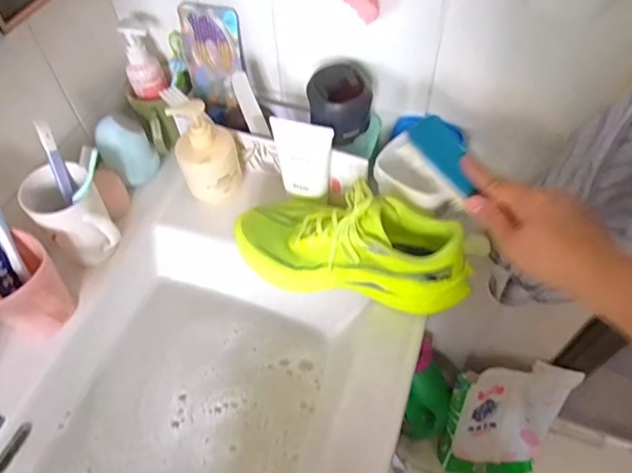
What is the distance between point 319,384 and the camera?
618 mm

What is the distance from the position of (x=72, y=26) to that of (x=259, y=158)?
292mm

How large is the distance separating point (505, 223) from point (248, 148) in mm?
385

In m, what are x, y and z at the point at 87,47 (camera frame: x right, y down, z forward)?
(-0.307, -0.254, 0.669)

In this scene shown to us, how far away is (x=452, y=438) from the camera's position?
1.138 m

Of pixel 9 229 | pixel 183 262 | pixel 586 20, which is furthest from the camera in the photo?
pixel 183 262

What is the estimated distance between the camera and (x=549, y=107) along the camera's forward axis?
57.0cm

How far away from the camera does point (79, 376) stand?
620mm

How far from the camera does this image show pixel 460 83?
591 millimetres

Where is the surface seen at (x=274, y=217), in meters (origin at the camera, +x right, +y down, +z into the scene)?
(-0.050, -0.022, 0.595)

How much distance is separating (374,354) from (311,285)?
0.360 ft

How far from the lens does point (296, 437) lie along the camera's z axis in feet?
1.904

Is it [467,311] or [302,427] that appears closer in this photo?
[302,427]

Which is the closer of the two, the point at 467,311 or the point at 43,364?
the point at 43,364

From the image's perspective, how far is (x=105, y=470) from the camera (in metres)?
0.567

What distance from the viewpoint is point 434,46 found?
1.875ft

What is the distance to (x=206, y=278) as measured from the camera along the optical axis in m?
0.702

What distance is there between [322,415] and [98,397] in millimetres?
279

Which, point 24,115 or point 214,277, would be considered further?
point 214,277

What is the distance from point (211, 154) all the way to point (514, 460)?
3.393ft

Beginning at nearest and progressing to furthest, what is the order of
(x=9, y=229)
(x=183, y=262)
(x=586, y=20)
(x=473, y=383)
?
1. (x=586, y=20)
2. (x=9, y=229)
3. (x=183, y=262)
4. (x=473, y=383)

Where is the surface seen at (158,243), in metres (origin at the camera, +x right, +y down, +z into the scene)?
(-0.219, 0.010, 0.693)

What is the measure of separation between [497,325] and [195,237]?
674 mm
